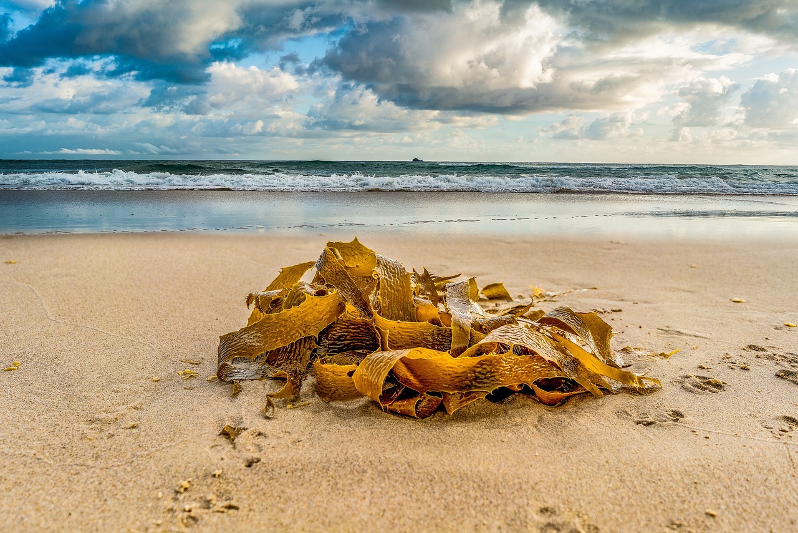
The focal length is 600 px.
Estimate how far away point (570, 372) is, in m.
0.881
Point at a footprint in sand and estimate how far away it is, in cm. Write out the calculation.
Position in the image: (701, 384)
Edge pixels: (676, 381), (725, 387)
Size in the image = √((725 − 676)² + (387 − 381)²) = 49 px
Real size ≈ 8.0 cm
Depth = focal length × real size / size in the image = 600 × 8.0 / 49 = 98.0 cm
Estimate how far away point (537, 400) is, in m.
0.882
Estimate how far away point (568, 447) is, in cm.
78.1
